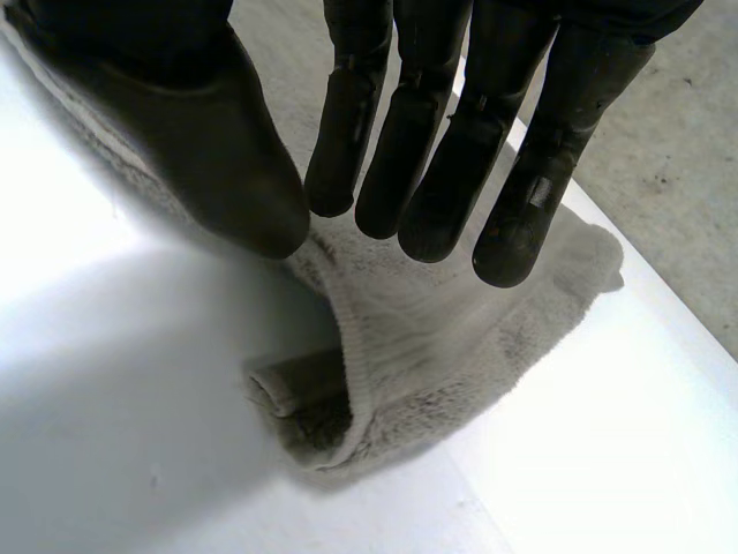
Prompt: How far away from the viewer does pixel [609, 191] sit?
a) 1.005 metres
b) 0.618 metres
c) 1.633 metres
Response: b

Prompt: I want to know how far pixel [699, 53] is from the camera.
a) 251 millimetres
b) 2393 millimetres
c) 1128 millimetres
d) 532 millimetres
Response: d

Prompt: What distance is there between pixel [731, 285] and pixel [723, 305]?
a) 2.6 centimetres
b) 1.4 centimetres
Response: a

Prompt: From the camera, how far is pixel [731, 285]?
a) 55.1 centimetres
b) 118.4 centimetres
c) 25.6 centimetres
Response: a

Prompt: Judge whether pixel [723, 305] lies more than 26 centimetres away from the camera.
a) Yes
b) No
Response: a

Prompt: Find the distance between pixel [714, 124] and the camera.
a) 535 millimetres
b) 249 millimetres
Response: a

